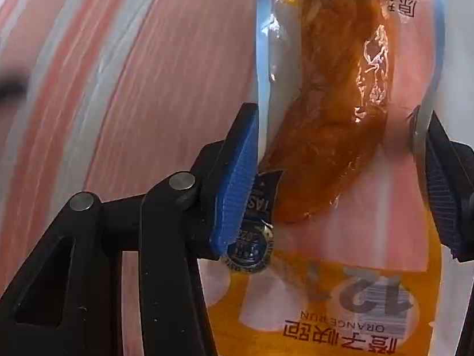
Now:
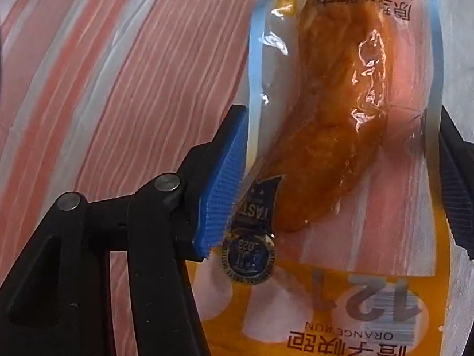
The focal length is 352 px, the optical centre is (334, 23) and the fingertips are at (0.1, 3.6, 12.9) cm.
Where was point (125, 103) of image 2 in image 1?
[127, 111]
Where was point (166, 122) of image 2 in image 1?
[173, 122]
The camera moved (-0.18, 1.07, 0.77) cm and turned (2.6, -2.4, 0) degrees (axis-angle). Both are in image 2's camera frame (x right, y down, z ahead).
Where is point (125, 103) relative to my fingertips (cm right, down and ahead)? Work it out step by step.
In image 1: (127, 111)
Lens distortion: too large to triangulate
Depth ≈ 15.8 cm
Right of the camera ≈ -10.9 cm
Down from the camera ≈ 4.2 cm
From the fingertips = (right, down, depth) - fingertips = (-10.9, 4.2, 15.8) - (0.1, 3.6, 12.9) = (-11.0, 0.6, 2.9) cm
Would closing now pinch that exact spot? no
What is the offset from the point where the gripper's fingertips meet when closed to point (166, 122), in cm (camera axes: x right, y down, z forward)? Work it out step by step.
In image 1: (173, 122)
Lens distortion: too large to triangulate
Depth ≈ 14.5 cm
Right of the camera ≈ -7.8 cm
Down from the camera ≈ 4.5 cm
From the fingertips = (right, down, depth) - fingertips = (-7.8, 4.5, 14.5) - (0.1, 3.6, 12.9) = (-7.9, 0.9, 1.6) cm
Would closing now pinch that exact spot? no
